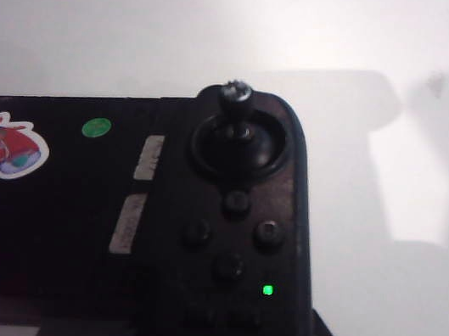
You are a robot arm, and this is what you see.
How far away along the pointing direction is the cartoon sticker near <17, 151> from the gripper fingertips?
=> Roughly 0.052 m.
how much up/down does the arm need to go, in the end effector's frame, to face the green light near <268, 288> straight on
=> Up by 0.010 m.
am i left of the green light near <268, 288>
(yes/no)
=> Yes.
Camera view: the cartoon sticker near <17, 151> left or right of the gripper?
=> Left.
